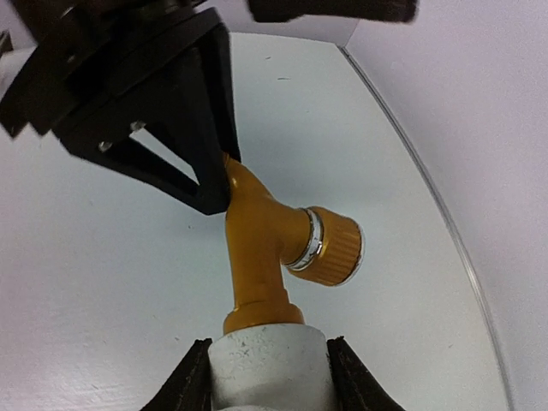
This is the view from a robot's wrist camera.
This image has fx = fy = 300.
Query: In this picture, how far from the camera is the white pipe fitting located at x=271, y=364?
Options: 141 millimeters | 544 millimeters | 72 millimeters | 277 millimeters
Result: 72 millimeters
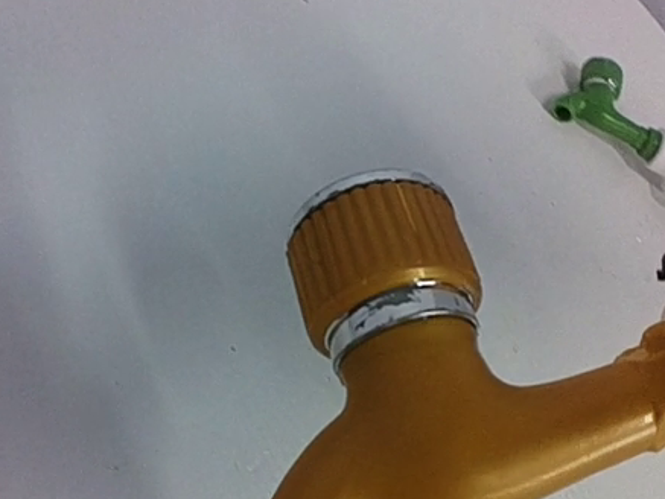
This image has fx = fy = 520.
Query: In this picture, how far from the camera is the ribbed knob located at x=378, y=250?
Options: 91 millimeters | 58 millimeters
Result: 91 millimeters
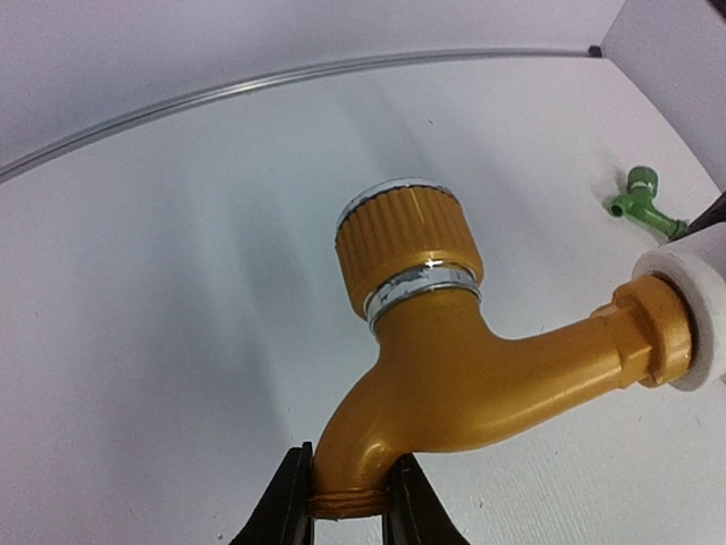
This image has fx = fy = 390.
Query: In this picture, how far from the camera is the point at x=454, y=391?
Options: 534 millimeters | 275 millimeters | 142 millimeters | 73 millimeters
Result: 73 millimeters
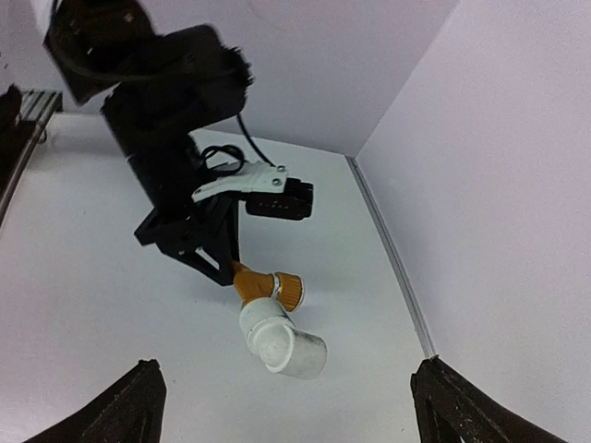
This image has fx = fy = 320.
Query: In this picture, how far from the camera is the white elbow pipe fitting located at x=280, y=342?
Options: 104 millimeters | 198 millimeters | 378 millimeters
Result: 198 millimeters
